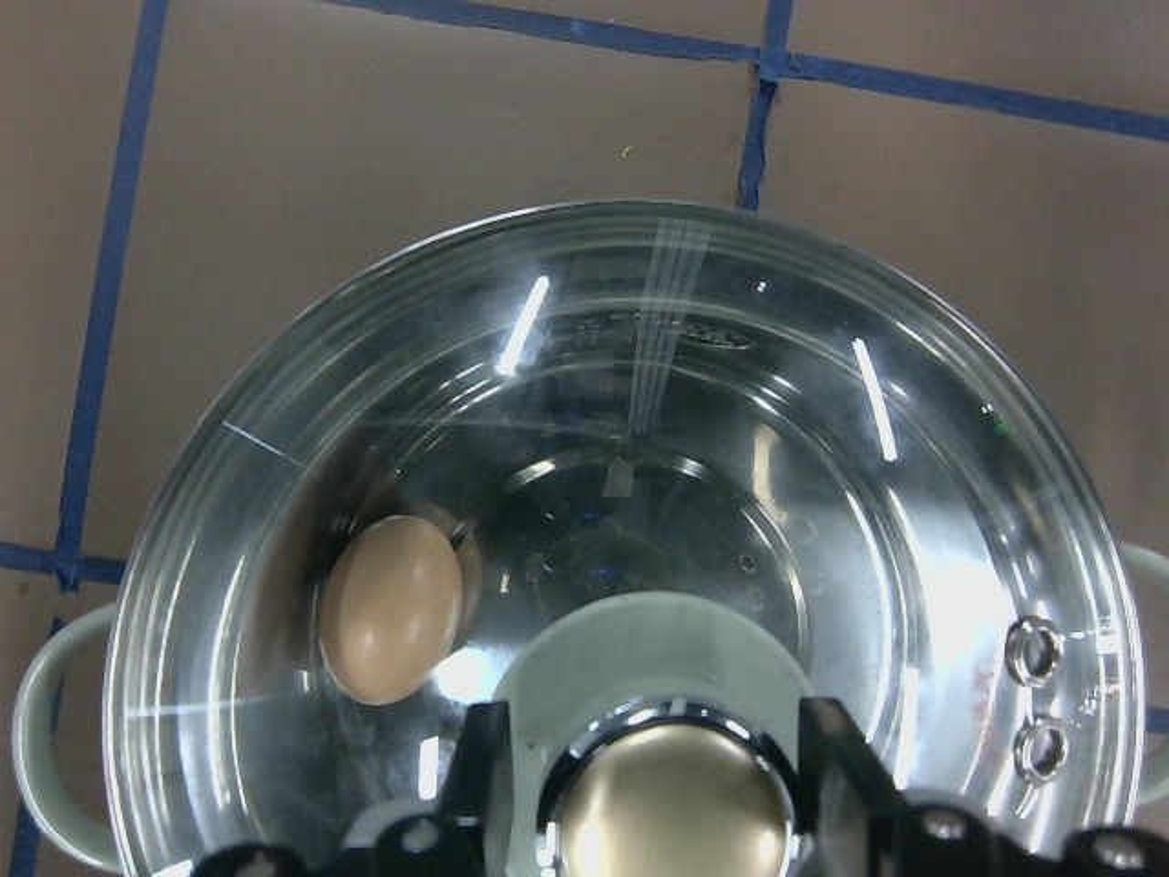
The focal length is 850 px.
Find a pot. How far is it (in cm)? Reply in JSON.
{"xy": [687, 401], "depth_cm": 27.1}
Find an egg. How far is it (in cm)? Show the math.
Position in the image: (391, 603)
Edges: (367, 701), (414, 515)
Apparent size = √((414 − 367)² + (701 − 515)²) = 192 px
Physical size ≈ 5.8 cm
Depth = focal length × physical size / apparent size = 850 × 5.8 / 192 = 25.7 cm
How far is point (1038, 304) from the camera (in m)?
0.340
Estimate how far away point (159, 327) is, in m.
0.333
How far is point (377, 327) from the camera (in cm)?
20.6
